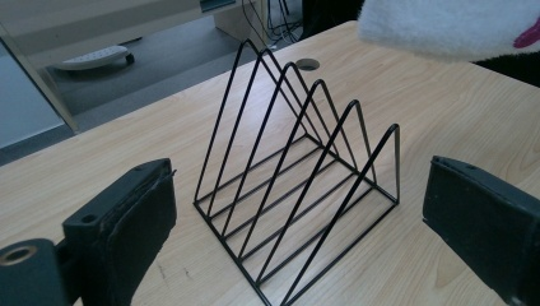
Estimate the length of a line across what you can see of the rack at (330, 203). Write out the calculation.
Actual size ≈ 24.1 cm
Edge pixels: (210, 143), (365, 234)
Size in the image = √((365 - 210)² + (234 - 143)²) = 180 px
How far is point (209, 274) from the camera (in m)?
0.28
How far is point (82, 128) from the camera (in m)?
1.30
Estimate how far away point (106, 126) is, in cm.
43.7
